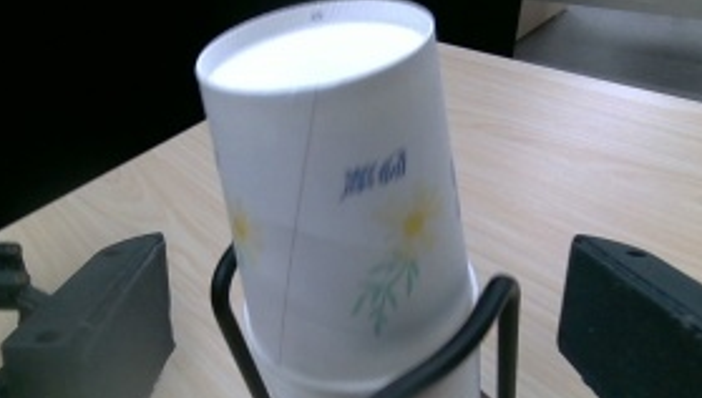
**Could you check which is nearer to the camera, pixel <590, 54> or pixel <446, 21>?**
pixel <446, 21>

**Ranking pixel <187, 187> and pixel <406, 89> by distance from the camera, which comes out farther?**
pixel <187, 187>

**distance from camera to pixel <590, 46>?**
194.3 cm

